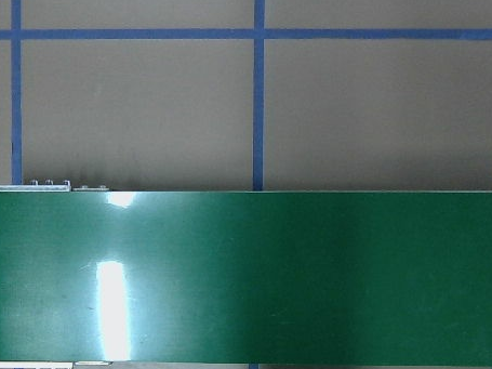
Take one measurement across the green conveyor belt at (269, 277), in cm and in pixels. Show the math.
Real span: about 14.8 cm
Edges: (268, 363), (270, 192)
Apparent span = sqrt((270 - 268)^2 + (363 - 192)^2) = 171 px
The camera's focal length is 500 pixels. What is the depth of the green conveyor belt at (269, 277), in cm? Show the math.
Depth = focal length * real span / apparent span = 500 * 14.8 / 171 = 43.3 cm
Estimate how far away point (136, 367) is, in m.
0.512
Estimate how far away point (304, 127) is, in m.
0.493
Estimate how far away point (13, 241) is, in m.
0.437
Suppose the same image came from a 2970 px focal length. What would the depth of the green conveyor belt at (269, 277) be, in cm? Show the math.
Depth = focal length * real span / apparent span = 2970 * 14.8 / 171 = 257.1 cm
